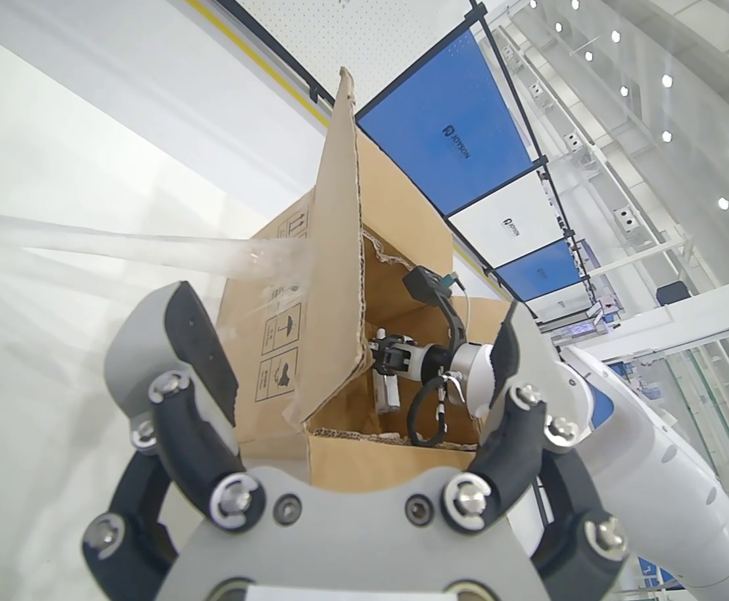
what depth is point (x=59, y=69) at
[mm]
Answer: ~890 mm
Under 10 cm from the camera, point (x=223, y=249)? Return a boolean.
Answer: false
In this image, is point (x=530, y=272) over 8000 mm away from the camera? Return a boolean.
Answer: false
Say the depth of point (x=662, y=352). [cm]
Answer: ~483.6 cm
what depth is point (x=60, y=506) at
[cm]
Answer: ~20.7 cm
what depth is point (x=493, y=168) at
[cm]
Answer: ~276.1 cm
